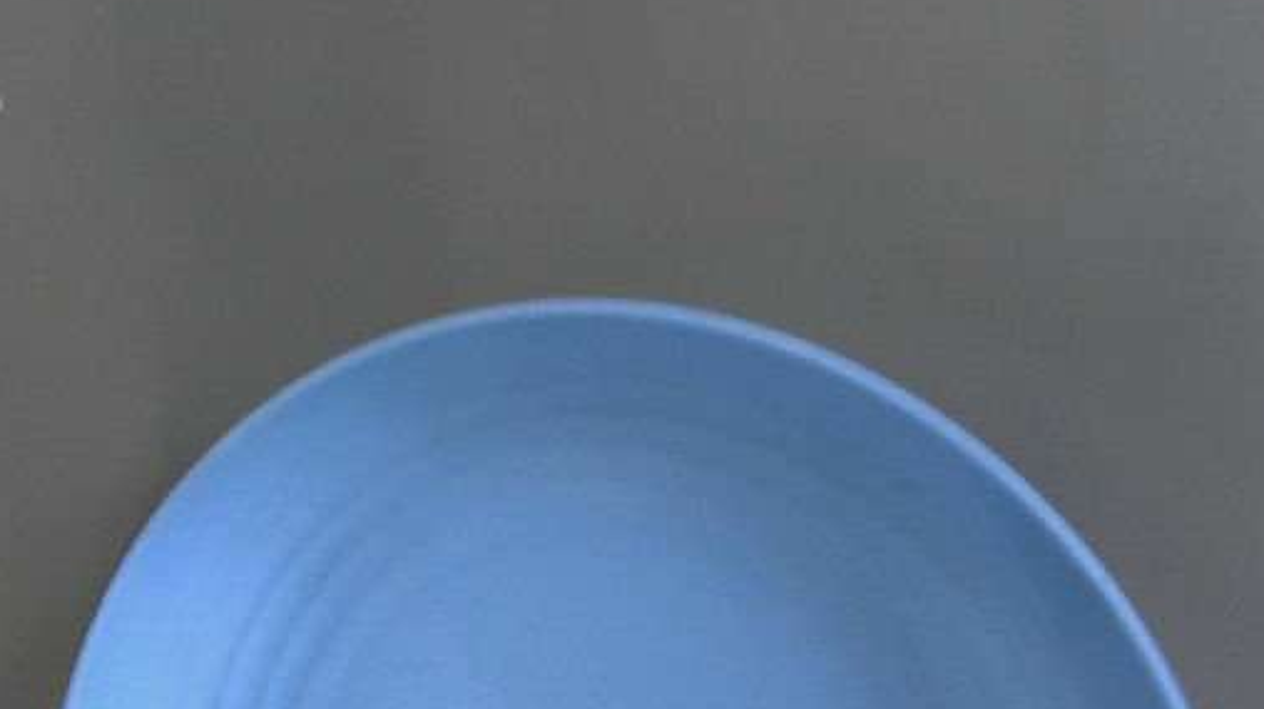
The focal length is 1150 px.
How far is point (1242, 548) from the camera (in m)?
0.215
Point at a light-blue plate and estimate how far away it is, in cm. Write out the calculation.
Pixel: (563, 595)
Opposite edges: (93, 628), (1140, 628)
Span in pixels = 1140 - 93 = 1047 px
Physical span ~ 20.3 cm
Distance from the camera = focal length * physical span / span in pixels = 1150 * 20.3 / 1047 = 22.3 cm
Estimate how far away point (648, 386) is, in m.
0.232
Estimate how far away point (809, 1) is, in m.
0.239
